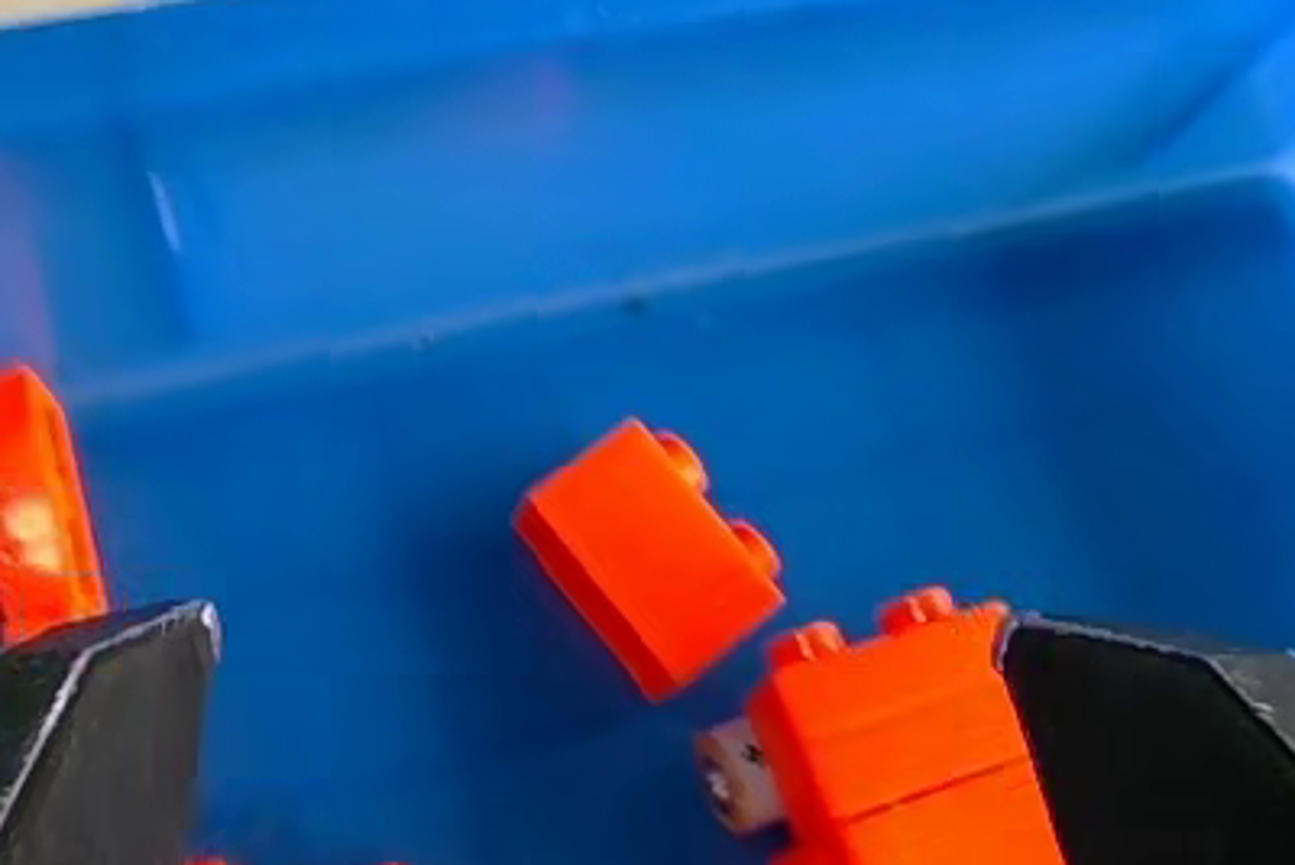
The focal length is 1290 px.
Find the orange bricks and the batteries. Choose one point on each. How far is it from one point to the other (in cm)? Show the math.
Orange bricks: pixel (642, 549), depth ≈ 15.5 cm
Batteries: pixel (730, 779), depth ≈ 16.0 cm
Gap across the image ≈ 3.1 cm
Depth gap = 16.0 − 15.5 = 0.5 cm
Distance = √(gap across the image² + depth gap²) = √(3.1² + 0.5²) = 3.1 cm
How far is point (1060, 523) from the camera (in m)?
0.18
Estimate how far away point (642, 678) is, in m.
0.16
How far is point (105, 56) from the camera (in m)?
0.12
